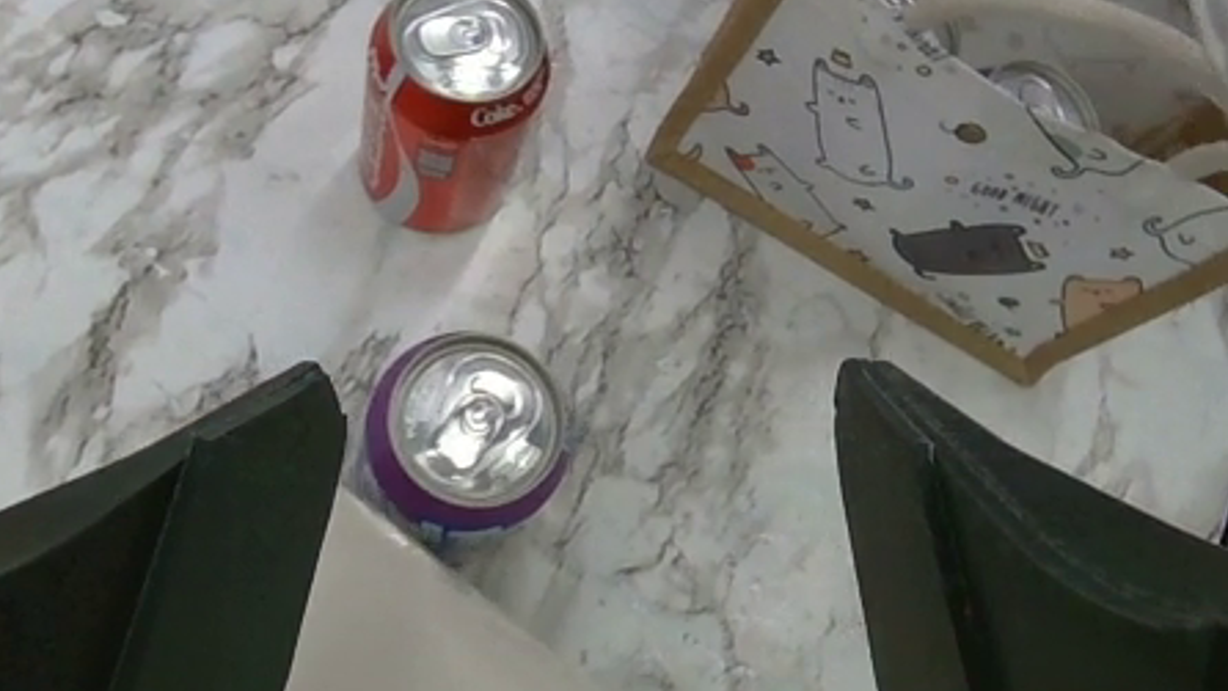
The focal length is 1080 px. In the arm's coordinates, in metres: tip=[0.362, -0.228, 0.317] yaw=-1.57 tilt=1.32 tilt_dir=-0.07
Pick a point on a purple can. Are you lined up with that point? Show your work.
Purple can: at (466, 417)
Going straight down, the gripper lands at: (418, 620)
Offset right in the image ≈ 0.002 m
Offset up in the image ≈ 0.047 m
Image right, in the arm's axes = (cos(yaw), sin(yaw)) = (cos(-1.57), sin(-1.57)) = (0.001, -1.000)
Image up, in the arm's axes = (-sin(yaw), cos(yaw)) = (1.000, 0.001)
Move = offset right · image right + offset up · image up = 0.002 · (0.001, -1.000) + 0.047 · (1.000, 0.001) = (0.047, -0.002) m
New position = tip + move = (0.362, -0.228) + (0.047, -0.002) = (0.409, -0.230) m
Distance to move = √(0.047² + (-0.002)²) = 0.047 m
Lined up (within 0.02 m)? 0.047 ≥ 0.02, so no
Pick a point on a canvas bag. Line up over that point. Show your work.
Canvas bag: at (1028, 238)
Going straight down, the gripper lands at: (418, 620)
Offset right in the image ≈ 0.228 m
Offset up in the image ≈ 0.143 m
Image right, in the arm's axes = (cos(yaw), sin(yaw)) = (cos(-1.57), sin(-1.57)) = (0.001, -1.000)
Image up, in the arm's axes = (-sin(yaw), cos(yaw)) = (1.000, 0.001)
Move = offset right · image right + offset up · image up = 0.228 · (0.001, -1.000) + 0.143 · (1.000, 0.001) = (0.143, -0.228) m
New position = tip + move = (0.362, -0.228) + (0.143, -0.228) = (0.505, -0.456) m
Distance to move = √(0.143² + (-0.228)²) = 0.269 m
Lined up before moving (within 0.02 m)? 0.269 ≥ 0.02, so no
